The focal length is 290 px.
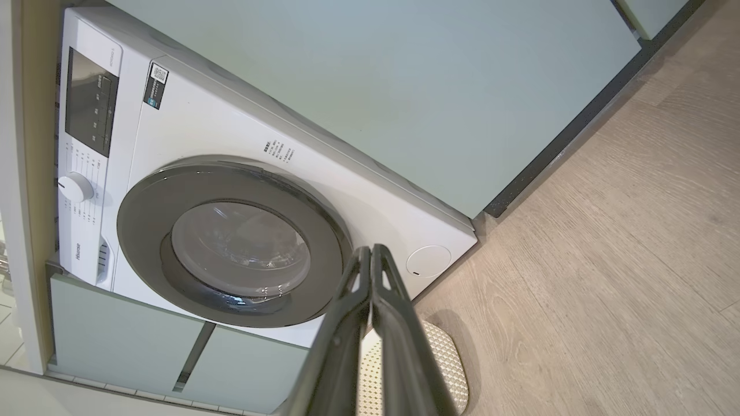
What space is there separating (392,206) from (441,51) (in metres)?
0.293

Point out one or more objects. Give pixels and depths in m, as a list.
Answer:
- door (145,230): 0.565 m

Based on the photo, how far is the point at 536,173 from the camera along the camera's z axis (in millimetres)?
611

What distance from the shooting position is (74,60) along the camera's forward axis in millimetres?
420

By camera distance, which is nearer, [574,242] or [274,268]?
[574,242]

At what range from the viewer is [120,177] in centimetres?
52.0

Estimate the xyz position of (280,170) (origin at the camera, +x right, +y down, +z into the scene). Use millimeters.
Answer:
(-166, -71, 522)

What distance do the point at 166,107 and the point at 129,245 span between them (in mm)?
330

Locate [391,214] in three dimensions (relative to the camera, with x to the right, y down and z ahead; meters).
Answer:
(0.046, 0.013, 0.597)

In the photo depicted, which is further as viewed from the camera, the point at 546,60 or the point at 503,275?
the point at 503,275

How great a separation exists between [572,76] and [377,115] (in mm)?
344

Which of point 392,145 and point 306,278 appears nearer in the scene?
point 392,145

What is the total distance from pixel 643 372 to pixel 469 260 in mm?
380

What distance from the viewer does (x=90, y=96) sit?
17.54 inches

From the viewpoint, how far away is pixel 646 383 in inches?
13.42

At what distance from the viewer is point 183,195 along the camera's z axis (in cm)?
52.4

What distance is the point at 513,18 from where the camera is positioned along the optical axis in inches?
16.47

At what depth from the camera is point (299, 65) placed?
1.409 ft
